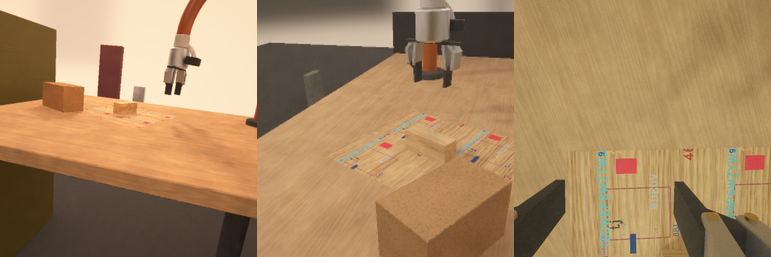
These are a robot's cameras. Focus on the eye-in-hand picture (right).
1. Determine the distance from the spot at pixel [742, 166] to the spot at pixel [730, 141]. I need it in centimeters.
3.4 centimeters
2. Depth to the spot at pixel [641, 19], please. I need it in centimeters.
16.9 centimeters
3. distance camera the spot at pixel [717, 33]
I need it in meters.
0.176 meters
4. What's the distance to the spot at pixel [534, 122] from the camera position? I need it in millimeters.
172 millimeters
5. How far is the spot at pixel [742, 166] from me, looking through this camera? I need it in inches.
7.6 inches
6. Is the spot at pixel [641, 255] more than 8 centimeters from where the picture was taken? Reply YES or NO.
YES
